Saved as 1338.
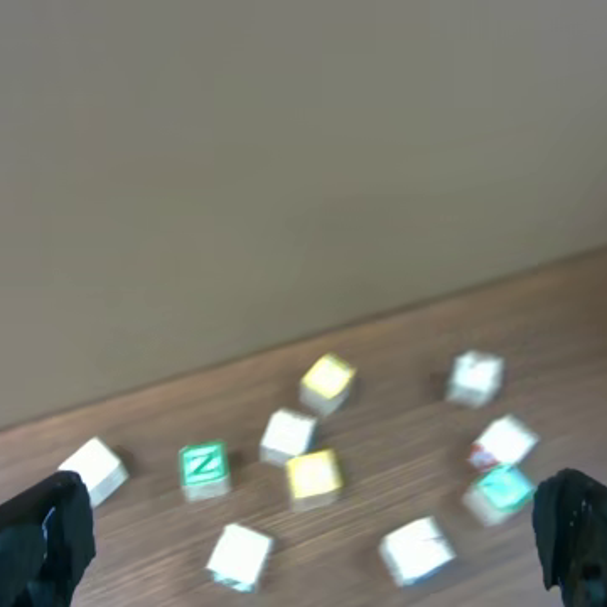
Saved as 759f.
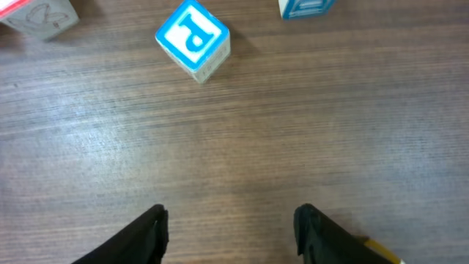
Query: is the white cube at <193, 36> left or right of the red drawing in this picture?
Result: Right
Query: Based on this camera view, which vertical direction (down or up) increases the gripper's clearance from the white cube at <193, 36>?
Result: Down
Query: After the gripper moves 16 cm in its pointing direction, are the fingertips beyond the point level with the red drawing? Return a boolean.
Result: True
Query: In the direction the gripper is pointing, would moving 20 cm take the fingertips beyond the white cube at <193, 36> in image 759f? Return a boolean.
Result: True
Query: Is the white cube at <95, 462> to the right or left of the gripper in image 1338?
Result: Left
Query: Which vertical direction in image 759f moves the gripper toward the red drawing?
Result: Up
